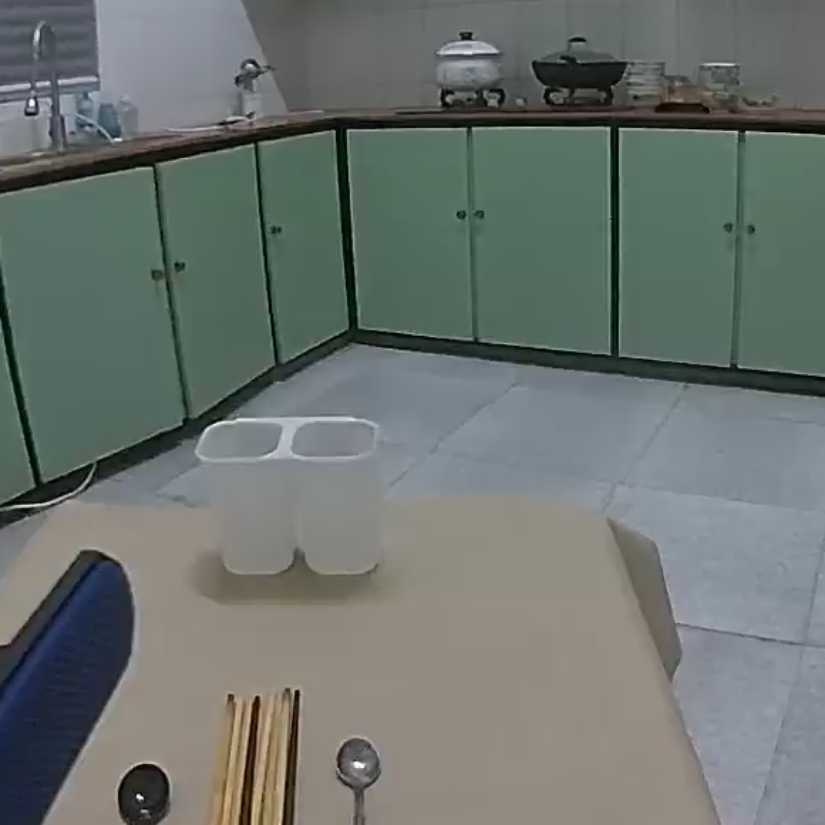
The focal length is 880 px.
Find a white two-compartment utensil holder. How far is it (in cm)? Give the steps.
Position in the image: (289, 487)
Edges: (208, 495), (381, 495)
Apparent size = 381 − 208 = 173 px
Actual size ≈ 14.8 cm
Distance = focal length × actual size / apparent size = 880 × 14.8 / 173 = 75.3 cm
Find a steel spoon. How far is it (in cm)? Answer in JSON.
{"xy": [353, 763], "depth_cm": 50.8}
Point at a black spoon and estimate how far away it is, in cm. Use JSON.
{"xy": [140, 788], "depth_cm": 46.2}
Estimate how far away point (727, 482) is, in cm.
195.3
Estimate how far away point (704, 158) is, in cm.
237.4
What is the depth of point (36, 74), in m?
2.238
